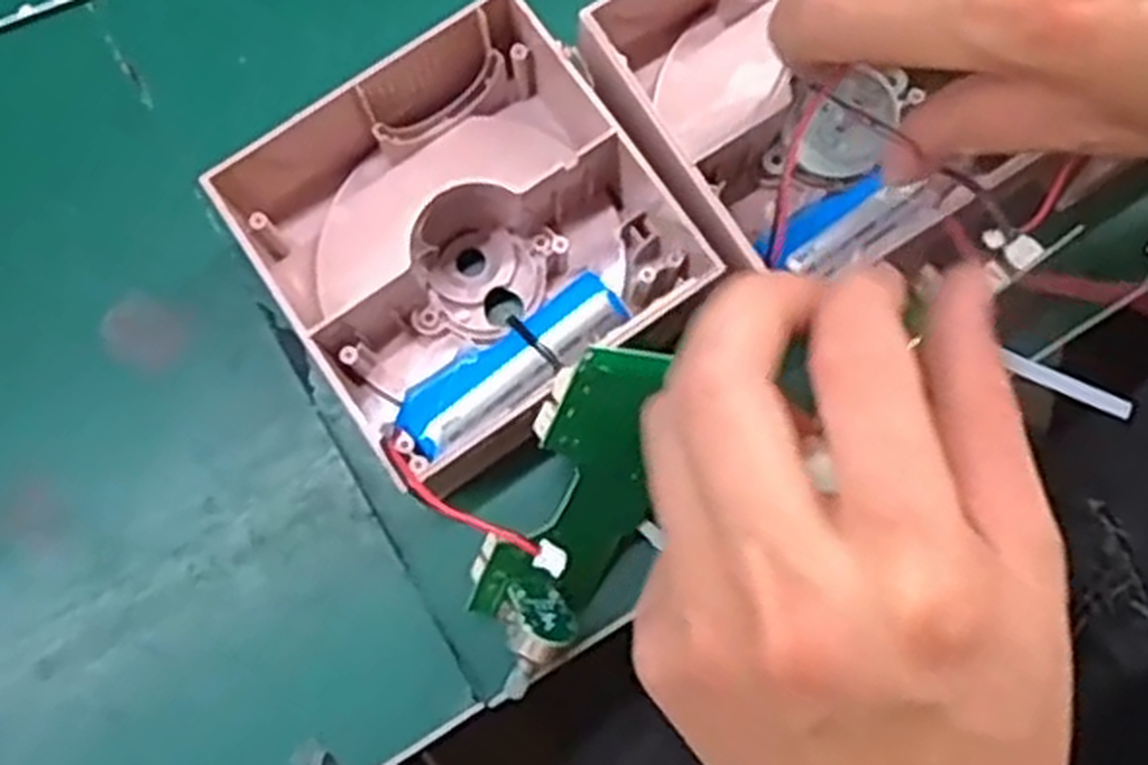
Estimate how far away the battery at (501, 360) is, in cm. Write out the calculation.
Endpoints: (402, 440), (612, 290)
Actual span ~ 7.1 cm
Apparent span = sqrt((612 - 402)**2 + (440 - 290)**2) = 258 px
Focal length ~ 1120 px
Distance from the camera = focal length * actual span / apparent span = 1120 * 7.1 / 258 = 30.8 cm
